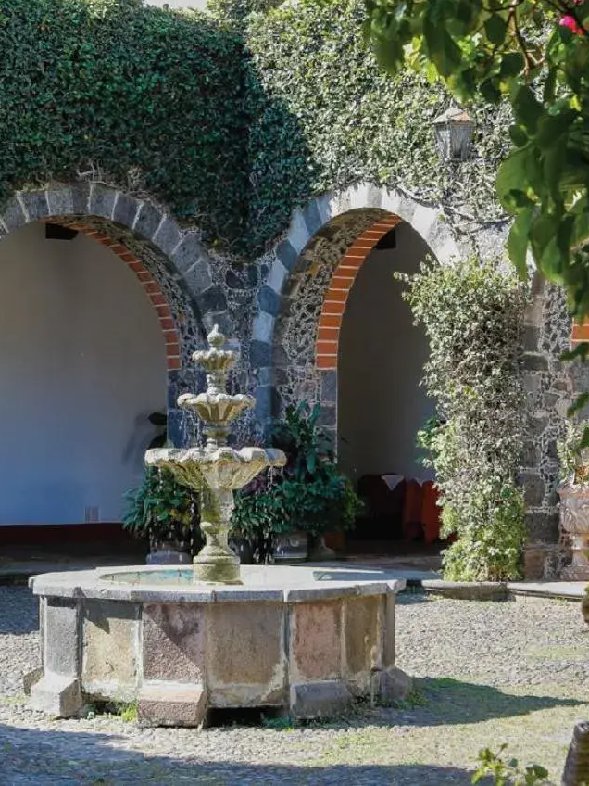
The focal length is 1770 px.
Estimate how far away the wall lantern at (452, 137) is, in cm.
1106.2
